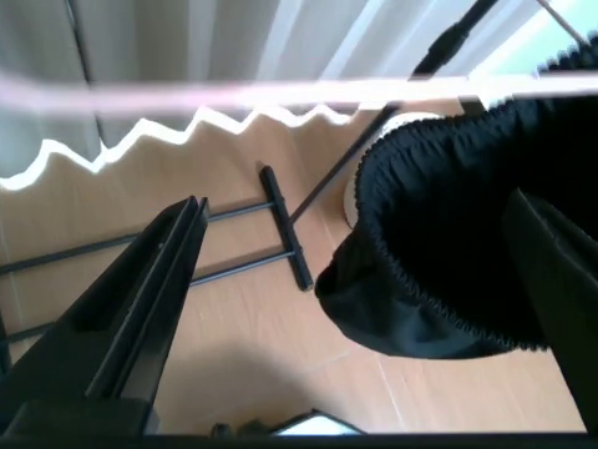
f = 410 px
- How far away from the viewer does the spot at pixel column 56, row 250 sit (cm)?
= 107.8
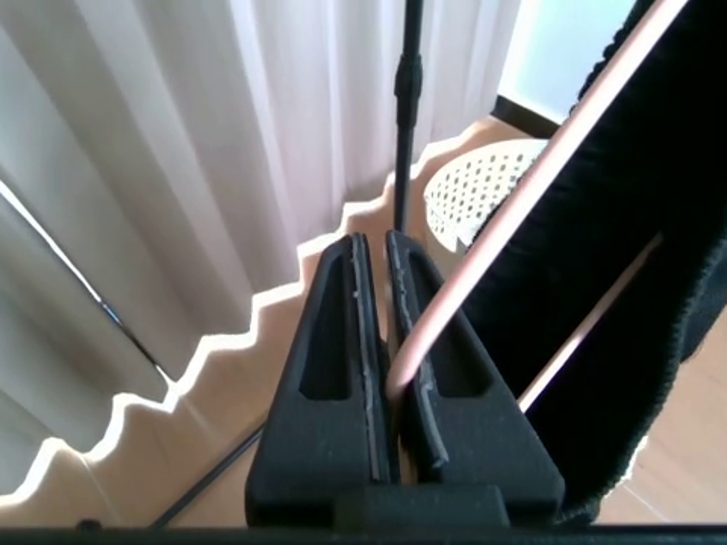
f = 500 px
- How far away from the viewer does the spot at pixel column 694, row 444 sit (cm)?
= 114.4
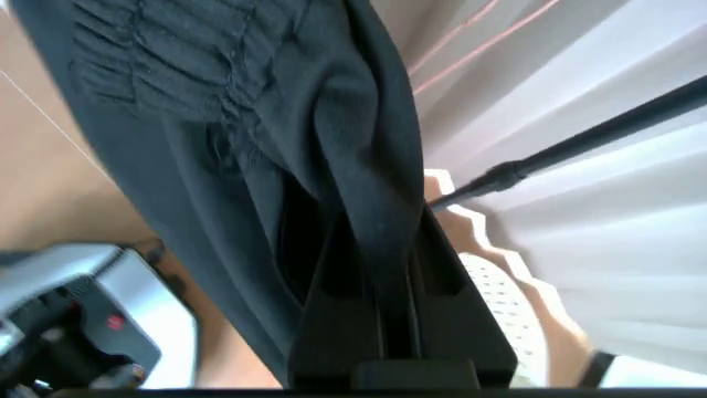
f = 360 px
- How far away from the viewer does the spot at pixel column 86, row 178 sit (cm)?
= 104.6
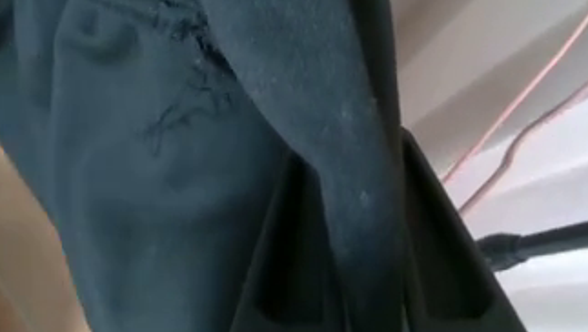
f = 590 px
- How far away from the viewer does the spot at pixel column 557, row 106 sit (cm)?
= 87.9
